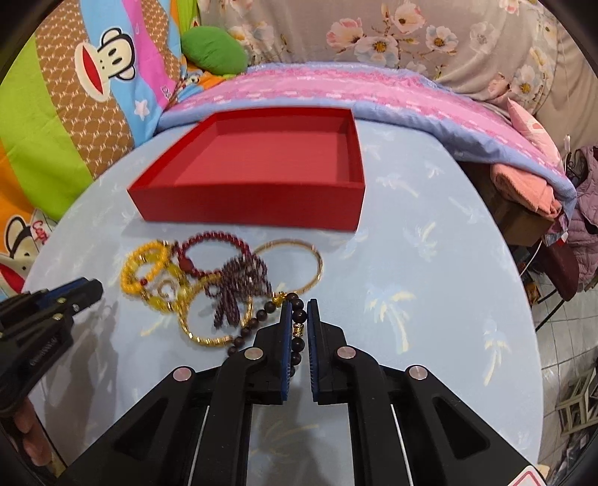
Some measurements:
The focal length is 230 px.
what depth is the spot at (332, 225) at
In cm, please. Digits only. 19.9
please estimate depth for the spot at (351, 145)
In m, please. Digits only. 0.275
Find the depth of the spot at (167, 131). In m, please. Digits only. 0.457
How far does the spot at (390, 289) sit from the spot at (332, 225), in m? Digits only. 0.074
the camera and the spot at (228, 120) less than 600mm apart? yep
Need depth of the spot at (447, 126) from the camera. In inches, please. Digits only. 14.2
